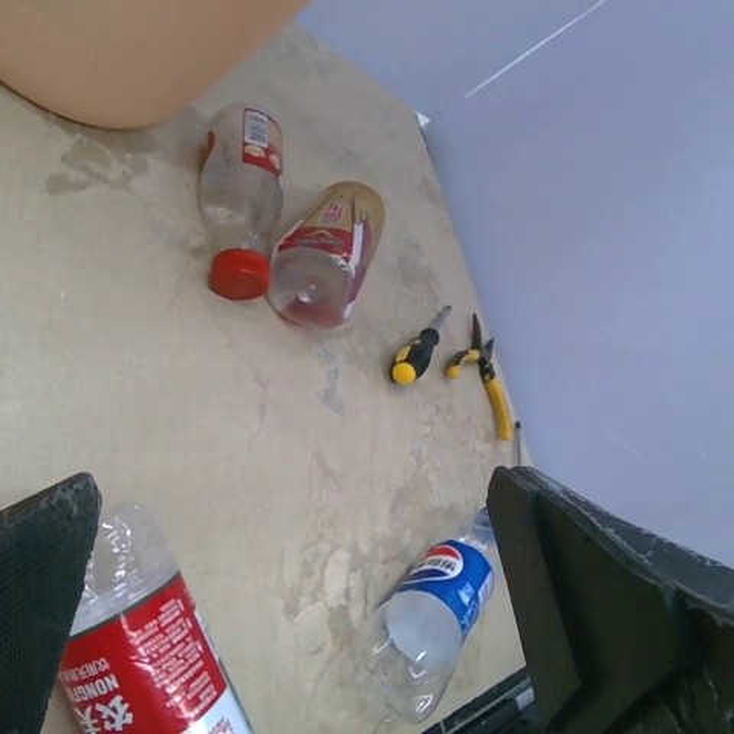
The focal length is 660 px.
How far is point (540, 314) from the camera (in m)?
0.846
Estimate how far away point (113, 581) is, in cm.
25.8
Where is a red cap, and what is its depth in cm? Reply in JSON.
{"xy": [242, 271], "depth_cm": 44.3}
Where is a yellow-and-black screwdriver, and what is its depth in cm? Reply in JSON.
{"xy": [413, 355], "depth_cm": 59.7}
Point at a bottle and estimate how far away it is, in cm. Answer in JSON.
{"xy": [242, 199], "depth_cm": 46.1}
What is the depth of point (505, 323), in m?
0.876
